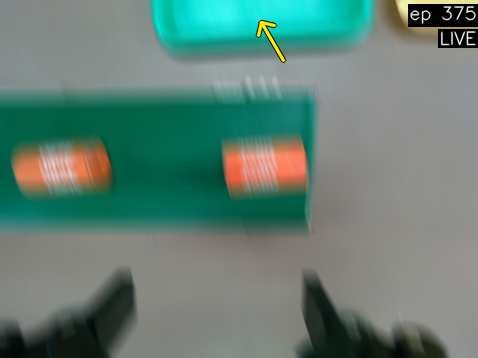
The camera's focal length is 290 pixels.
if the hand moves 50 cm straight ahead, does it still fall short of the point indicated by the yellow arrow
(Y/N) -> N
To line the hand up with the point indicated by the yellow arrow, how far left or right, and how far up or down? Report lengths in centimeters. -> right 3.8 cm; up 22.9 cm
